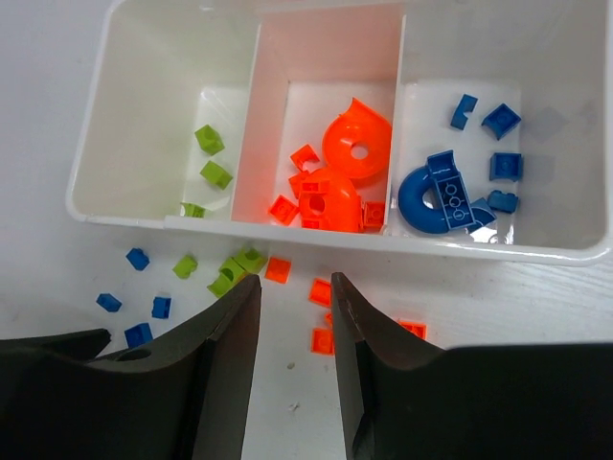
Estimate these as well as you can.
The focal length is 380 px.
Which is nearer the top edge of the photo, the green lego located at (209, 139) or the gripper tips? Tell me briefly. The green lego located at (209, 139) is closer to the top edge than the gripper tips.
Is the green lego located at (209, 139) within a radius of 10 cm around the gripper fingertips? no
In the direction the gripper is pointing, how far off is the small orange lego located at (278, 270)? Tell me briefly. It's 7 cm.
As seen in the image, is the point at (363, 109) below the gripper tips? No.
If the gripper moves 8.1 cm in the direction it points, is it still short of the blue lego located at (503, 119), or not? yes
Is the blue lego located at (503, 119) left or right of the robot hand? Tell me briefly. From what I can see, right.
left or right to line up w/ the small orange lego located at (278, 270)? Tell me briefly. Hmm, left.
